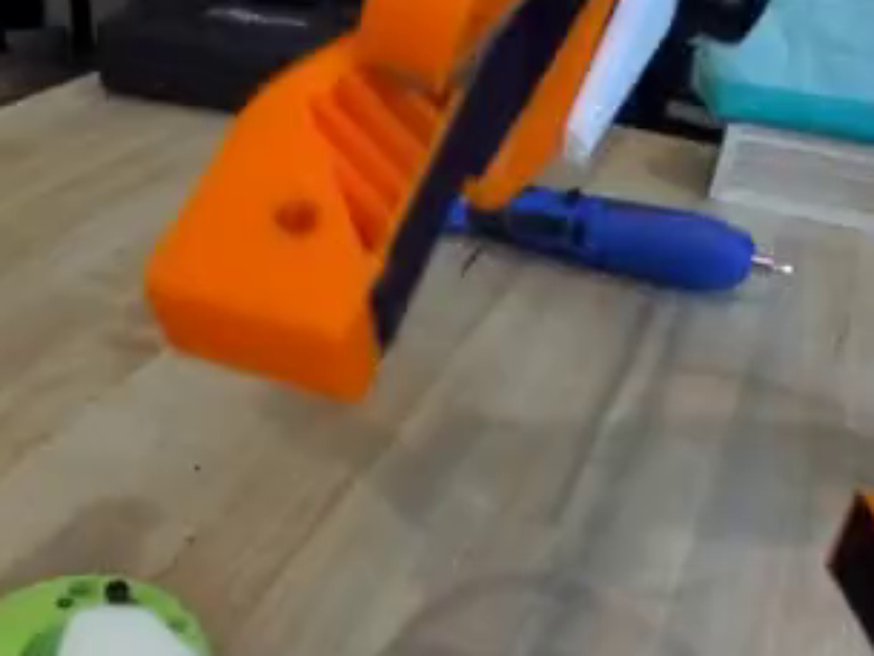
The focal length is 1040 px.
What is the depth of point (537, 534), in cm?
45.5
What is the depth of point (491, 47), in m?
0.20
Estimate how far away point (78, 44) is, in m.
2.49
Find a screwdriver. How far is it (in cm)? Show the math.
Position in the image: (614, 239)
Endpoints: (596, 270), (608, 200)
Span in the image = sqrt((608 - 596)^2 + (270 - 200)^2) = 71 px
Real span: about 4.4 cm
Depth = focal length * real span / span in the image = 1040 * 4.4 / 71 = 64.5 cm
